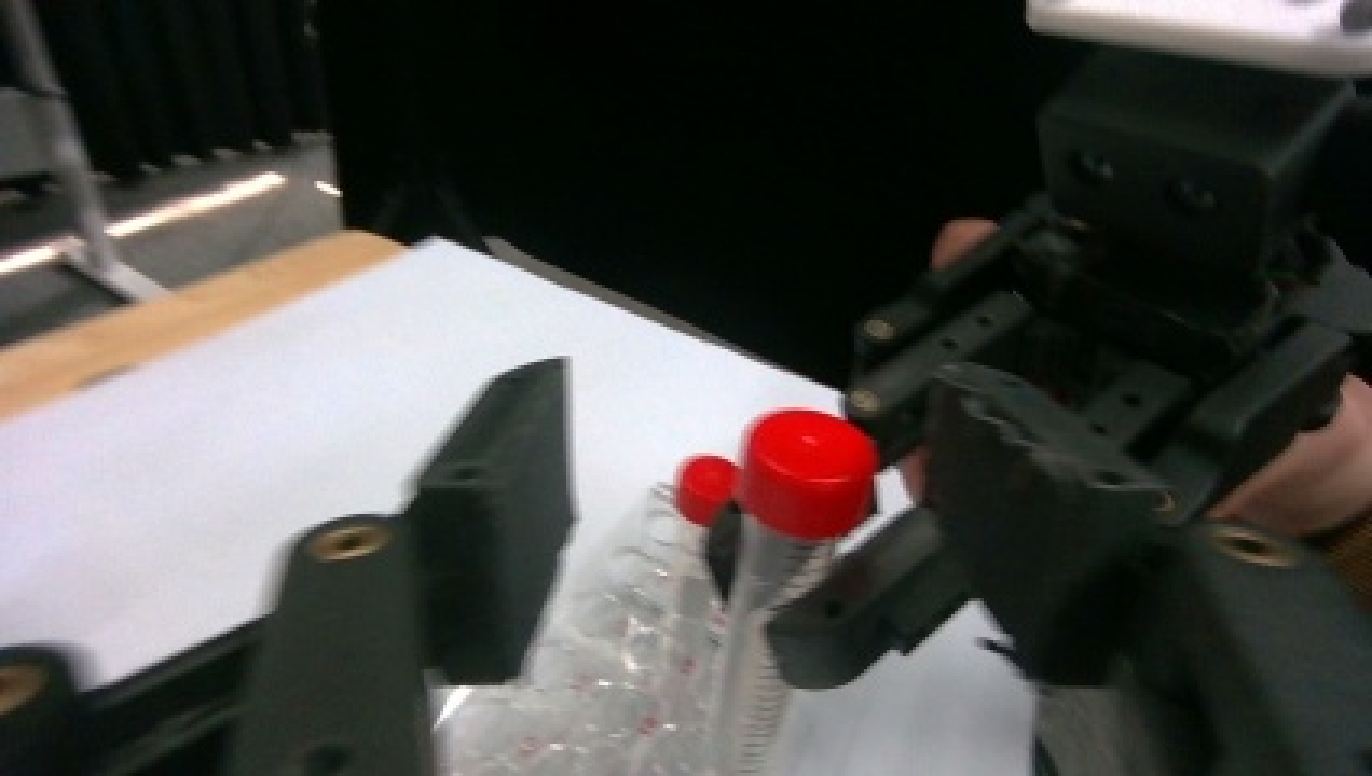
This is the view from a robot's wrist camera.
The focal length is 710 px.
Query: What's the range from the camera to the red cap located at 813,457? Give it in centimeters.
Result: 11.0 cm
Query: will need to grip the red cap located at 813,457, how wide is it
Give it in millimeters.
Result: 20 mm
